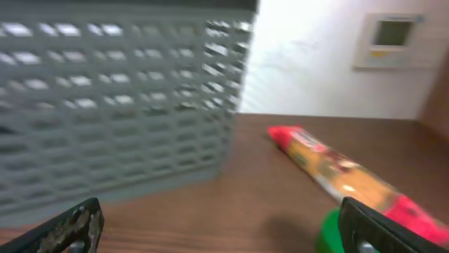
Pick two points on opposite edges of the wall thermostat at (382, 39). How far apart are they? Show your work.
True size ~ 13.3 cm
Edge pixels: (359, 39), (413, 41)
Size in pixels = sqrt((413 - 359)**2 + (41 - 39)**2) = 54 px
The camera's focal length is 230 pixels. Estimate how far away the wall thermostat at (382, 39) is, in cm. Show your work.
Distance = focal length * true size / size in pixels = 230 * 13.3 / 54 = 56.6 cm
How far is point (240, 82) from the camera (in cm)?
30.8
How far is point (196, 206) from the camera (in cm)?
32.9
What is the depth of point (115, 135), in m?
0.267
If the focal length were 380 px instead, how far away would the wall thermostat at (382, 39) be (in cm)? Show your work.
Distance = focal length * true size / size in pixels = 380 * 13.3 / 54 = 93.6 cm
